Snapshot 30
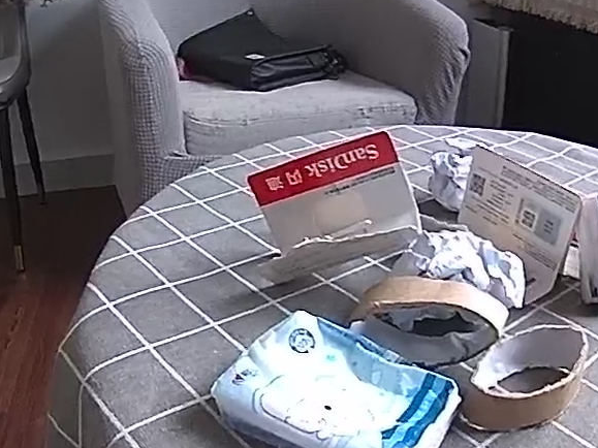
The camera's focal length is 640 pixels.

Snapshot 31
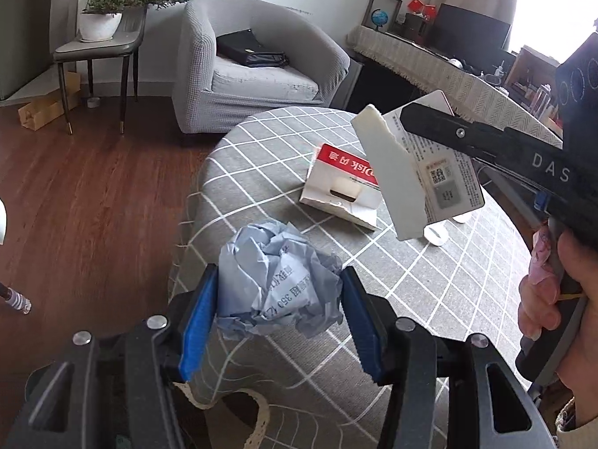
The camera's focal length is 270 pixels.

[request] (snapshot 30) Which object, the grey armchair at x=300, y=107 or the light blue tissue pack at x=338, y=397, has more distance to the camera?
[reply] the grey armchair
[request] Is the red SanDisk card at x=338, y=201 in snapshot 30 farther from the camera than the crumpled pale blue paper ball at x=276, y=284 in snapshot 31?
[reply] yes
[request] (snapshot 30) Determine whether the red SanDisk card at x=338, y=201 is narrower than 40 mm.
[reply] no
